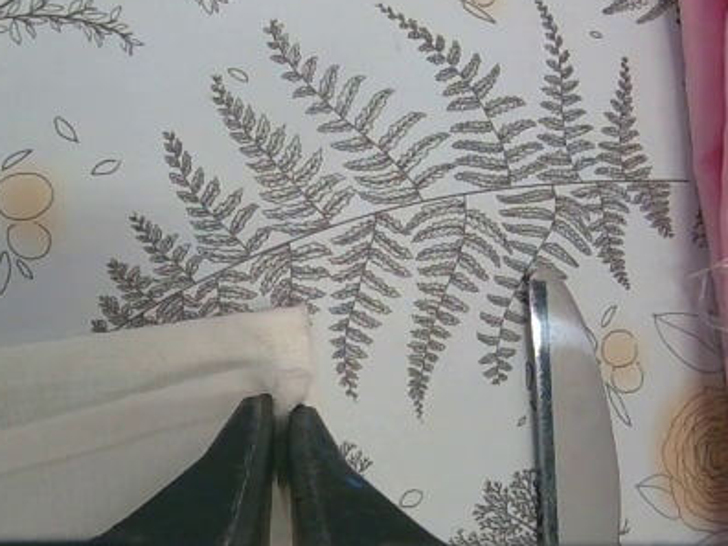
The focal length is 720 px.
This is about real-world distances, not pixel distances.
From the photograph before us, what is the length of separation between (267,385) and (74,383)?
0.045 m

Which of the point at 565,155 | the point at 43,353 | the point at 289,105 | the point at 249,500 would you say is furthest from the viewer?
the point at 565,155

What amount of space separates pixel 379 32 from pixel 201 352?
9.1 centimetres

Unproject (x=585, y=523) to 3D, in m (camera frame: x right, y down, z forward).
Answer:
(0.058, 0.066, 0.191)

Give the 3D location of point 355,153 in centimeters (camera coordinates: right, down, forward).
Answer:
(-0.2, -2.9, 18.2)

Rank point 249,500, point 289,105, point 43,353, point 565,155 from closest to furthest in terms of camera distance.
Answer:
1. point 249,500
2. point 43,353
3. point 289,105
4. point 565,155

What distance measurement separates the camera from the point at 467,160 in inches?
7.49

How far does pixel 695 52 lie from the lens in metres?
0.204

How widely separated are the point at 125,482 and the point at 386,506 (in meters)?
0.090

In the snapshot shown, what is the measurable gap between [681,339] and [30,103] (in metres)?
0.177

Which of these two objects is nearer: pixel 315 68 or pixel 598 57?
pixel 315 68

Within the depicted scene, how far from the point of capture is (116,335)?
0.527 ft

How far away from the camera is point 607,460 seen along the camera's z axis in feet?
0.634

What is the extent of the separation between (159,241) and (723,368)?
6.16 inches

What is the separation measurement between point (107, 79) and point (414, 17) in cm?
7.8

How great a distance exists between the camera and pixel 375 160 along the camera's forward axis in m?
0.183

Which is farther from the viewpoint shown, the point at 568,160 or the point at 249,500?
the point at 568,160

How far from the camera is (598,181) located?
0.200 m

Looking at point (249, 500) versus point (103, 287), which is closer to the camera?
point (249, 500)

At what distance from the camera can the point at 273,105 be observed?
0.177m

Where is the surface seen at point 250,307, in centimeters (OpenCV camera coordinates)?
(-2.7, 0.8, 17.1)

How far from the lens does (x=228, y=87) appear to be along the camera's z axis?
0.174 meters

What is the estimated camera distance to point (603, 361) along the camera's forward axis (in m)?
0.198
